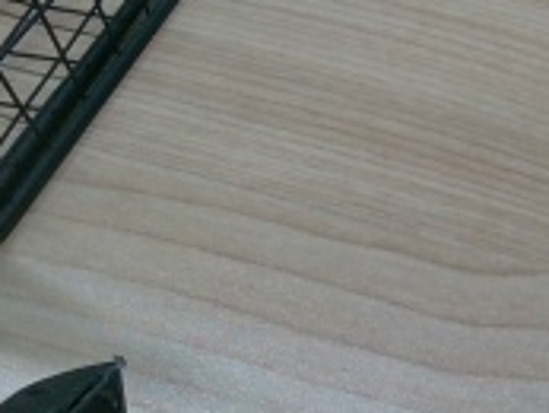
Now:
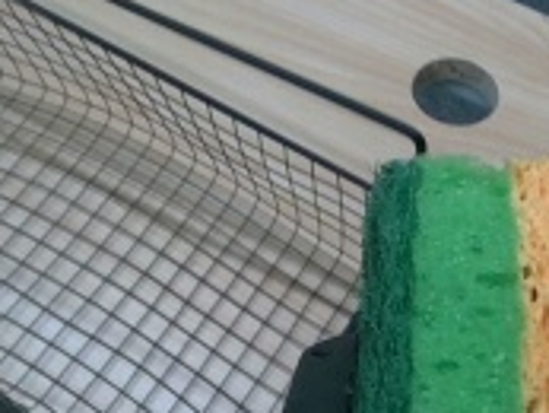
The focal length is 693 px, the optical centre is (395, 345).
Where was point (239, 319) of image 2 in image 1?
out of view
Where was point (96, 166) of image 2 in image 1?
out of view
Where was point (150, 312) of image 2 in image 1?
out of view
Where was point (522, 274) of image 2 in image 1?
out of view
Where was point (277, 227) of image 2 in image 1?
out of view
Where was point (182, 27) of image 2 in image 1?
out of view
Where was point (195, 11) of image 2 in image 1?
out of view
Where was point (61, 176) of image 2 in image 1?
out of view
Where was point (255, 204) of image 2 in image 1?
out of view
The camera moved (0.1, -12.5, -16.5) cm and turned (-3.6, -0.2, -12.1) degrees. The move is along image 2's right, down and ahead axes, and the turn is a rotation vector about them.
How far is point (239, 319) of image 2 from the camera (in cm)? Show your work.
In image 1: out of view, so can't triangulate
Estimated depth ~ 32.2 cm
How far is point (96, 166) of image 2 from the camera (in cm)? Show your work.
In image 1: out of view, so can't triangulate
Estimated depth ~ 34.8 cm
